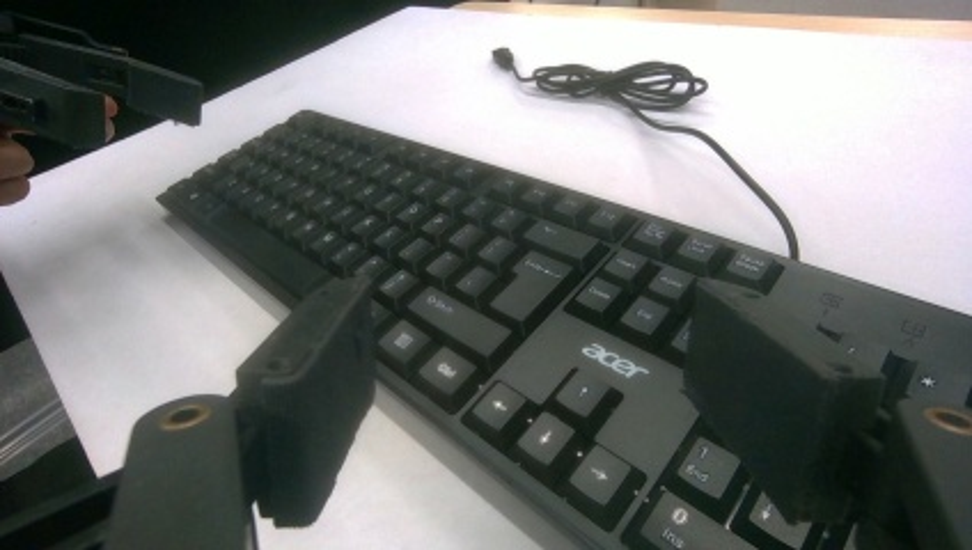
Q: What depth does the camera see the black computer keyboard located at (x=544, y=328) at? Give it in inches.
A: It's about 7.2 in away.
